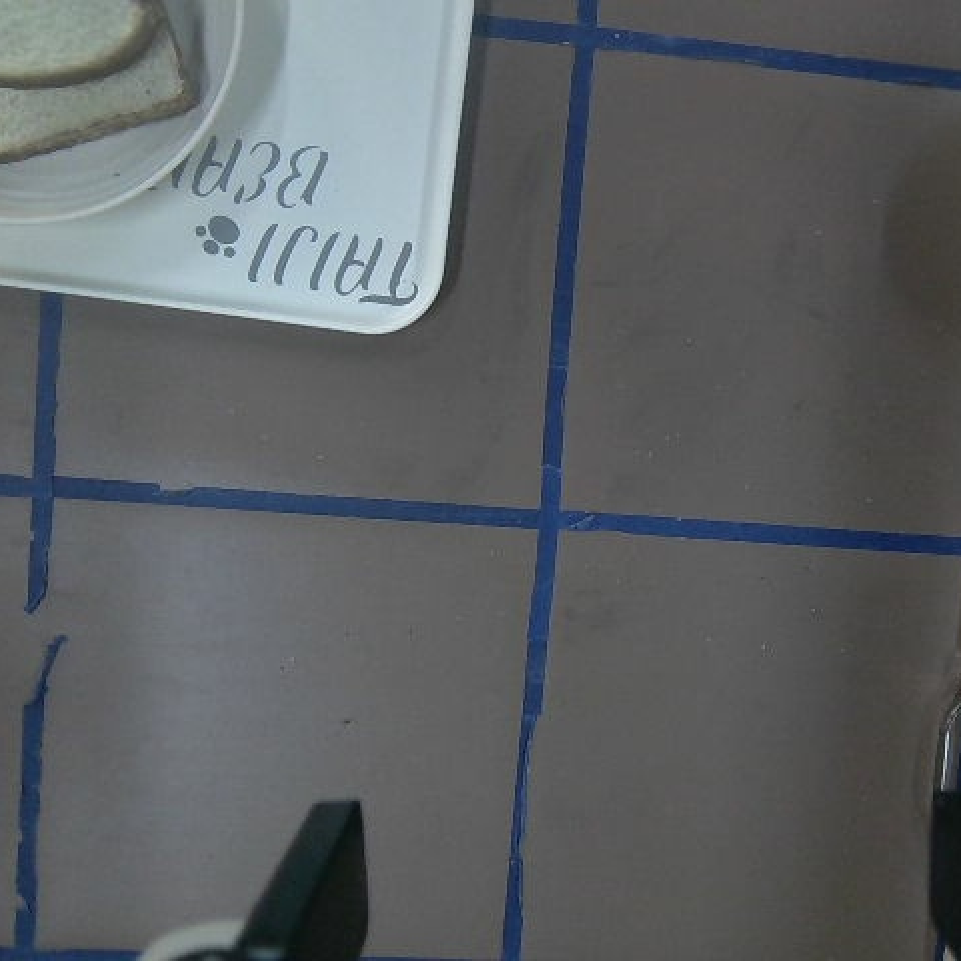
(1) fingertips—the plate at (91, 179) distance?
Solution: about 42.0 cm
